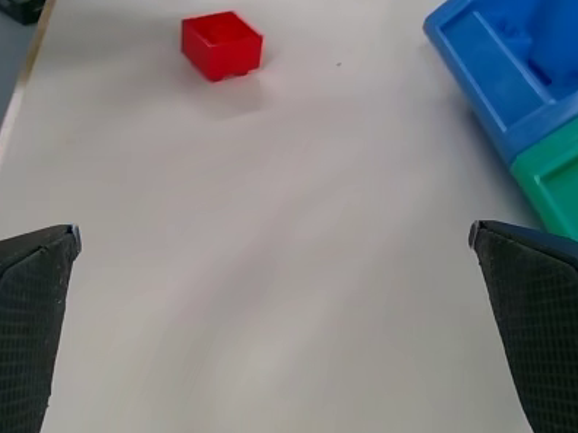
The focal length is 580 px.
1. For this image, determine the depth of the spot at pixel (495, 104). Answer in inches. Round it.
10 in
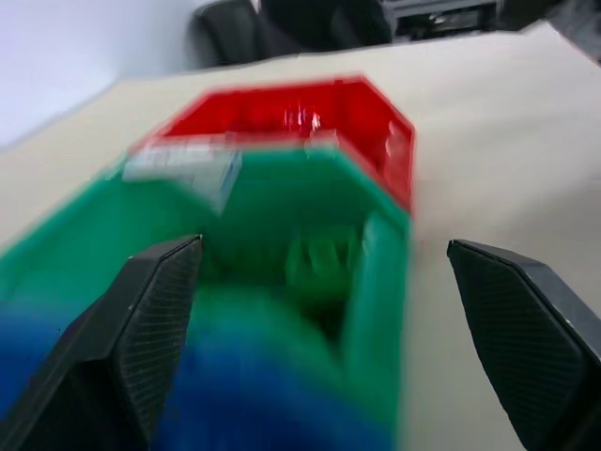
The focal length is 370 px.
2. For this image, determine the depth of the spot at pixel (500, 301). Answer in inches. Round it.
3 in
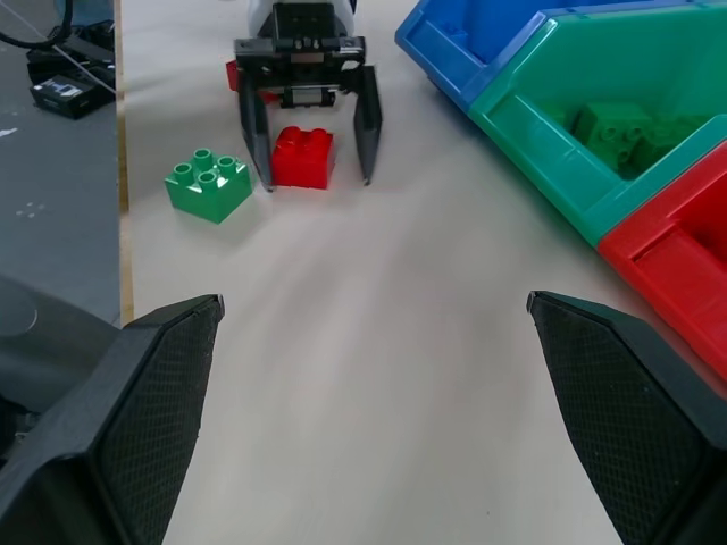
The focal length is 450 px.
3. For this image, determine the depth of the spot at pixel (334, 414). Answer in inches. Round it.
7 in
